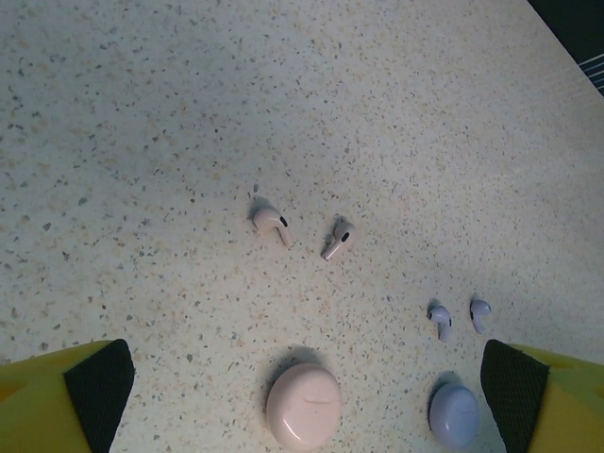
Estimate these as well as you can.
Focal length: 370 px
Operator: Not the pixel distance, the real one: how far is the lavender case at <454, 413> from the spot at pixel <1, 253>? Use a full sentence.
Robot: In the real scene, the lavender case at <454, 413> and the spot at pixel <1, 253> are separated by 31.3 centimeters, point to point.
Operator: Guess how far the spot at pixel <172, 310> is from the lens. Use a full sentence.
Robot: From where the picture was taken, the spot at pixel <172, 310> is about 19.5 centimeters away.
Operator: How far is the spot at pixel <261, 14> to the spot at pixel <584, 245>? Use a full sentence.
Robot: In the real scene, the spot at pixel <261, 14> and the spot at pixel <584, 245> are separated by 53.3 centimeters, point to point.
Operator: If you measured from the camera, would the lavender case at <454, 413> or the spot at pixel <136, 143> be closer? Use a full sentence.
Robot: Of the lavender case at <454, 413> and the spot at pixel <136, 143>, the camera is closer to the spot at pixel <136, 143>.
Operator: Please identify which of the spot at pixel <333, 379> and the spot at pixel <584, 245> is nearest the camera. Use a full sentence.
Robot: Out of the spot at pixel <333, 379> and the spot at pixel <584, 245>, closest to the camera is the spot at pixel <333, 379>.
